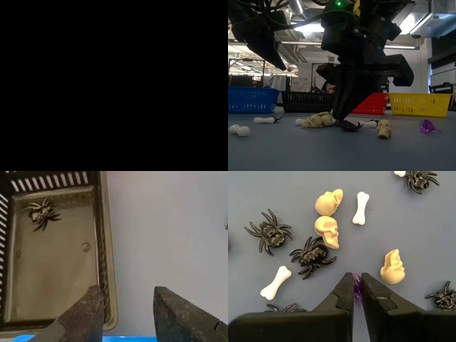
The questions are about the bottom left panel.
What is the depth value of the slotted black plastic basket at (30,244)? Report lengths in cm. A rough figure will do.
24 cm from the camera.
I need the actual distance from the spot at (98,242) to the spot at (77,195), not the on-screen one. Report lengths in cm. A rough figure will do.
Just about 6 cm.
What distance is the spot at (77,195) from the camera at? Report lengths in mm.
257 mm.
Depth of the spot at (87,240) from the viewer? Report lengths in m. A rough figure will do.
It's roughly 0.24 m from the lens.
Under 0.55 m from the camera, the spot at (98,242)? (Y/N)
Y
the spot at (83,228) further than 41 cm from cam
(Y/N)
N
